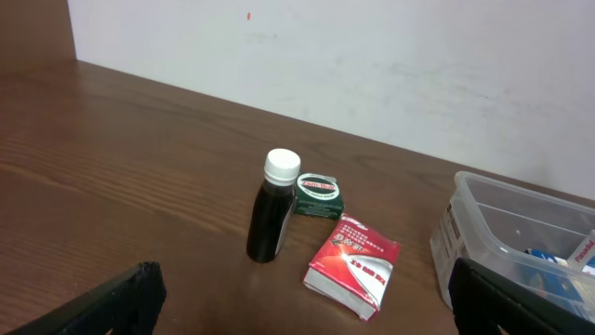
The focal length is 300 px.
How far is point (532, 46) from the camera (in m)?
0.495
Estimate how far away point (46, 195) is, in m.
0.313
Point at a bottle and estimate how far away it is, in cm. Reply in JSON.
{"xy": [271, 210], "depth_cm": 26.7}
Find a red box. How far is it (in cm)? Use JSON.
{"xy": [350, 270], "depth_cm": 27.3}
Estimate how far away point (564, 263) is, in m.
0.330
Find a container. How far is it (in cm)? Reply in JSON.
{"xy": [503, 220], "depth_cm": 32.1}
